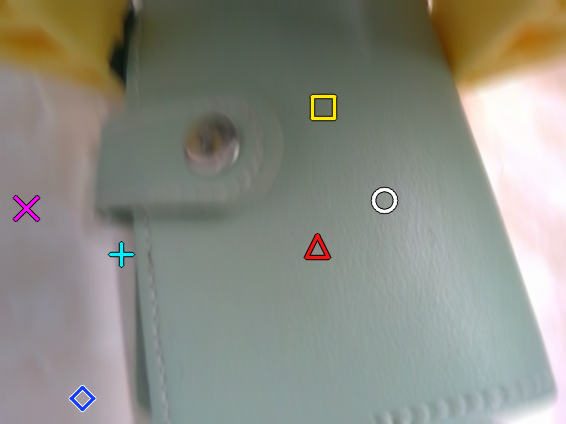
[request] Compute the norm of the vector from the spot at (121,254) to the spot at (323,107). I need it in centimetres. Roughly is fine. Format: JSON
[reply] {"answer_cm": 6}
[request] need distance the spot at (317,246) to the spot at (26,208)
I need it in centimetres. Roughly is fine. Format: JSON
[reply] {"answer_cm": 7}
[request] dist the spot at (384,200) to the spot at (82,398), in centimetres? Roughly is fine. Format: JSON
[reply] {"answer_cm": 7}
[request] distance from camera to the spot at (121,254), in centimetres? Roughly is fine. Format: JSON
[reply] {"answer_cm": 8}
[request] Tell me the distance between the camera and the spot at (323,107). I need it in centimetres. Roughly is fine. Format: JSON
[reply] {"answer_cm": 7}
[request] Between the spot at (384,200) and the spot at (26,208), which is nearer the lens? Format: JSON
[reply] {"answer": "spot at (384,200)"}
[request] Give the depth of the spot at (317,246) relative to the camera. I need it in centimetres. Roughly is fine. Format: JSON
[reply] {"answer_cm": 6}
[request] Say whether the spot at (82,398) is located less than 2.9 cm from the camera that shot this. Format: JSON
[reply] {"answer": false}
